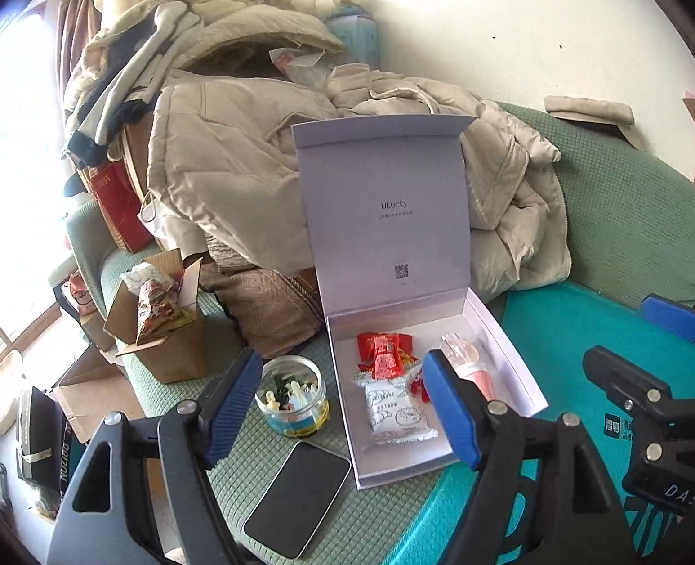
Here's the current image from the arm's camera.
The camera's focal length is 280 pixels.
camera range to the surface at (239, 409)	8.6 centimetres
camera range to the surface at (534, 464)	22.1 centimetres
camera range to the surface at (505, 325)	39.6 centimetres
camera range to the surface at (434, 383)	10.2 centimetres
